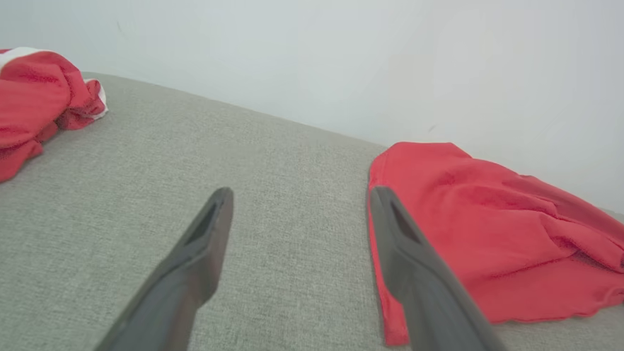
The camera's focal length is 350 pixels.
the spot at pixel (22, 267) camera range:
0.187 meters.
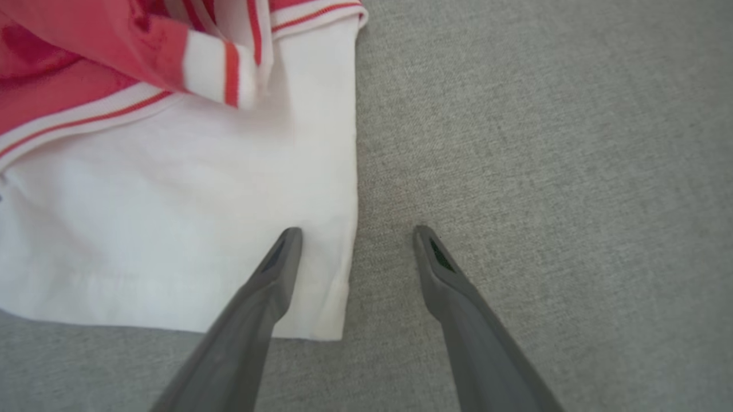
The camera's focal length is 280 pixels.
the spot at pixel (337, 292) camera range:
0.097 meters.
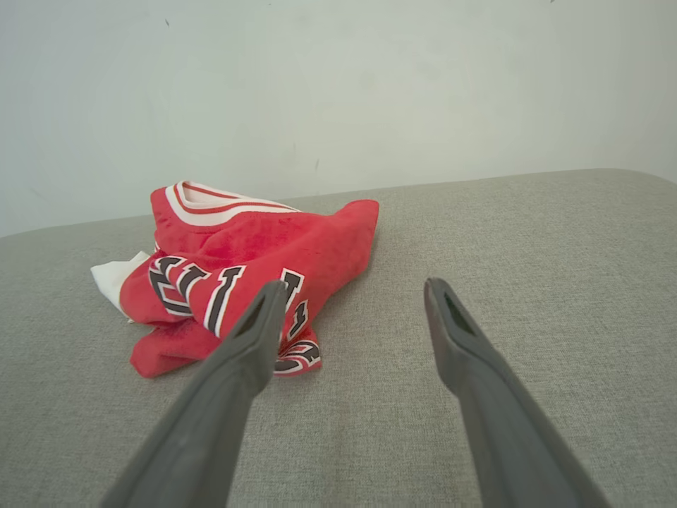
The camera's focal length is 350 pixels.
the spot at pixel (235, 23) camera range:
0.555 meters.
